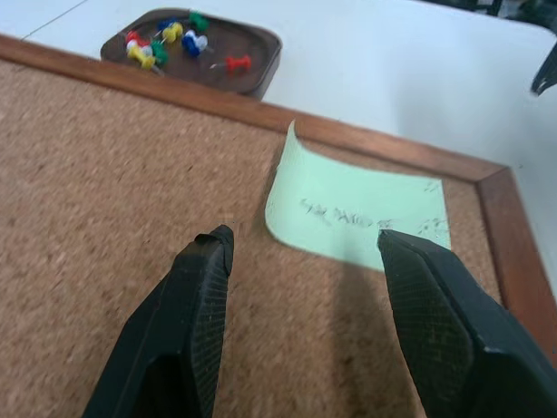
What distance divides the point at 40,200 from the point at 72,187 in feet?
0.034

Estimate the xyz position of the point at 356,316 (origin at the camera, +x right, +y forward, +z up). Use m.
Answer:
(0.023, 0.105, -0.032)

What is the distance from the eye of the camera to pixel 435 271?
7.7 centimetres

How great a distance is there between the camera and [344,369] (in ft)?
0.308

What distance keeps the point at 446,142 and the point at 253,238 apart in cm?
13.9

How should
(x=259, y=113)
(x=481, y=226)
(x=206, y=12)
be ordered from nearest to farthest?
(x=481, y=226)
(x=259, y=113)
(x=206, y=12)

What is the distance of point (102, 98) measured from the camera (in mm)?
157

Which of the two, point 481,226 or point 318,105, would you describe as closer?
point 481,226

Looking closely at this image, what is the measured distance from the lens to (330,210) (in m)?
0.132

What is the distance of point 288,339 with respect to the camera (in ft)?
0.319

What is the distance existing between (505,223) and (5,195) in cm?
18.1

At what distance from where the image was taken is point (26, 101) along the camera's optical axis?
0.148 meters

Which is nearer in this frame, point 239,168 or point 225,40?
point 239,168

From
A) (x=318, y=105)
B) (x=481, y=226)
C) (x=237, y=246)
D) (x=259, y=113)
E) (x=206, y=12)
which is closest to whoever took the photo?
(x=237, y=246)

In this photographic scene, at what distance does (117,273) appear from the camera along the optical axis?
0.102 meters

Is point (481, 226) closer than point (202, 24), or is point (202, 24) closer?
point (481, 226)

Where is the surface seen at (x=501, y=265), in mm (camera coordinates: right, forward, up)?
(79, 125, -20)

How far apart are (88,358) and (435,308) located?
8.2 cm

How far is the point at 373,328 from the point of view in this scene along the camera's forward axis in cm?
10.3

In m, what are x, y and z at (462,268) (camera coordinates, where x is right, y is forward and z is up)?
(0.040, 0.077, -0.013)

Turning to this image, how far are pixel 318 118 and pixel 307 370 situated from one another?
11.3cm

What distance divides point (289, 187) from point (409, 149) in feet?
0.211

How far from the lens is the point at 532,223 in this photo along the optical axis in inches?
6.52
